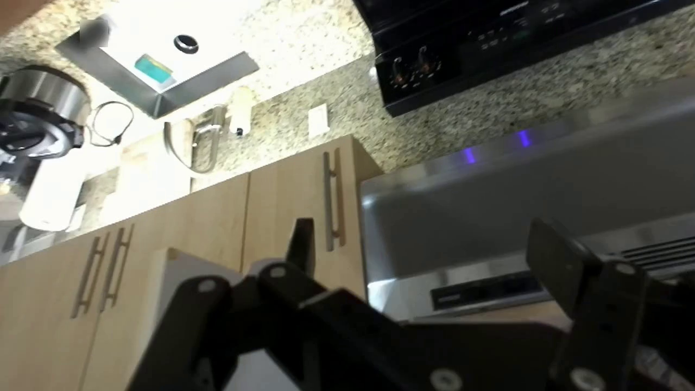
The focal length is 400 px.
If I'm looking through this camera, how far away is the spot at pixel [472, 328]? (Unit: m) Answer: ~0.09m
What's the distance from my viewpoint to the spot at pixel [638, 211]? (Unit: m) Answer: ~0.48m
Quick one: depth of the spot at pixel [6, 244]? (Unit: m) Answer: ~1.87m
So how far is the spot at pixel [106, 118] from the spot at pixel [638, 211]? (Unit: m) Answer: ~1.67m
